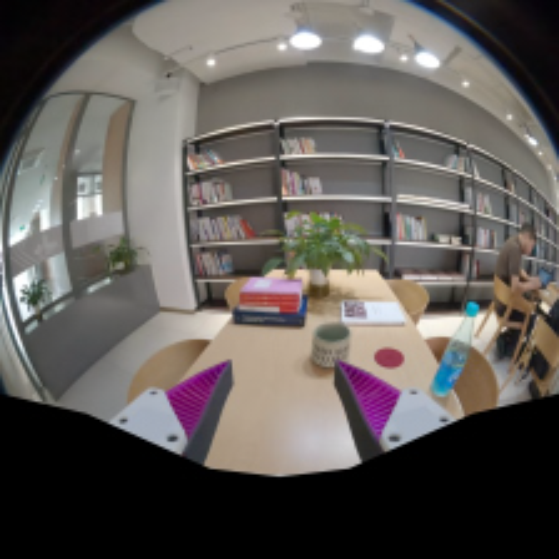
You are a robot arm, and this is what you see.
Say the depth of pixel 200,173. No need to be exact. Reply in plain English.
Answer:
Looks like 2.2 meters.
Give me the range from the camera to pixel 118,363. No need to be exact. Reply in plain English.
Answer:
I'd say 1.5 meters.
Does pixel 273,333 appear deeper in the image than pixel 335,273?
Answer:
Nope.
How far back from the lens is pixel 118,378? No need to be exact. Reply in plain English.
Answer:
Around 1.3 meters.
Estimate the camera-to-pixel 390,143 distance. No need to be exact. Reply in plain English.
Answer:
Around 1.6 meters.
